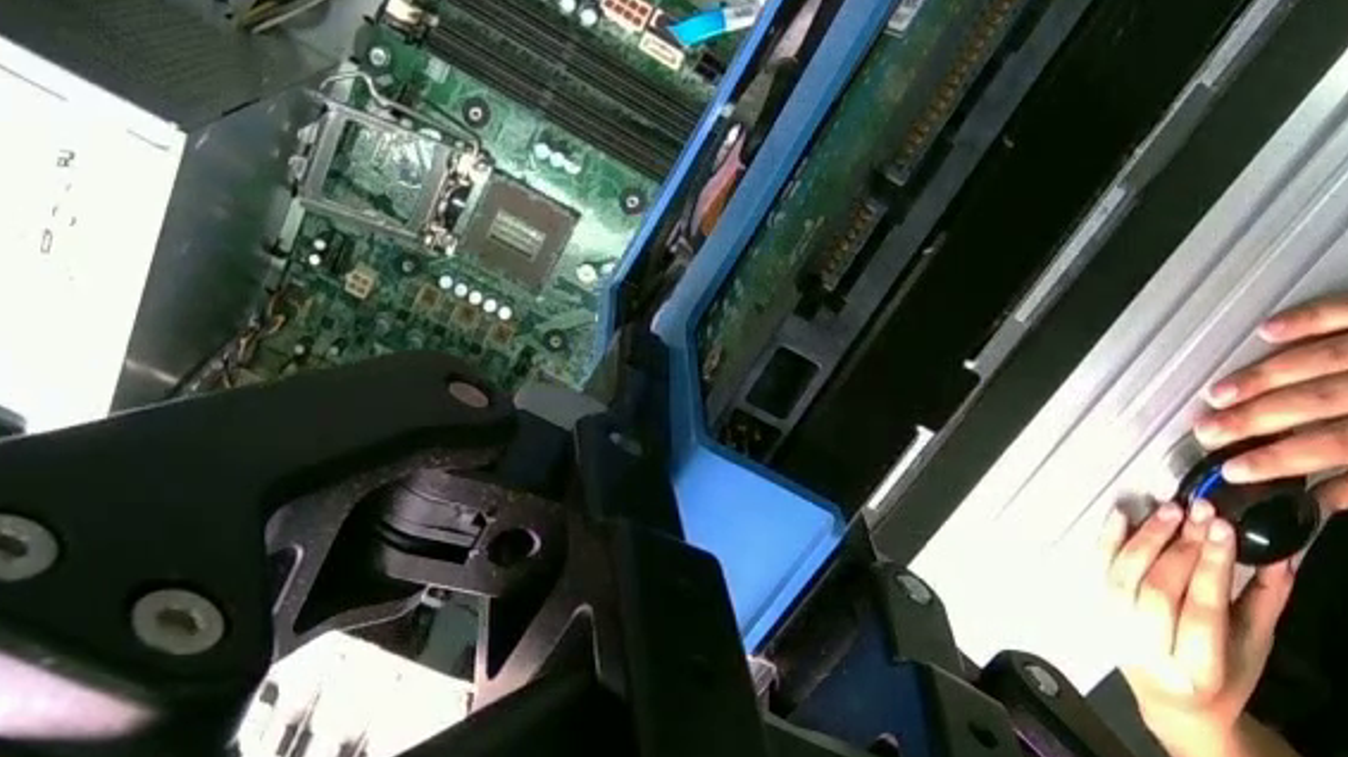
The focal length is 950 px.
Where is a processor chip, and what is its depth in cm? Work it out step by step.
Pixel: (520, 229)
Opposite edges: (474, 211), (561, 255)
Size in pixels = √((561 - 474)² + (255 - 211)²) = 97 px
Actual size ≈ 4.2 cm
Depth = focal length · actual size / size in pixels = 950 · 4.2 / 97 = 41.1 cm
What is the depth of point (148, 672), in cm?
6.3
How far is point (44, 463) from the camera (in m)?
0.073
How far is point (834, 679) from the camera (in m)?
0.124
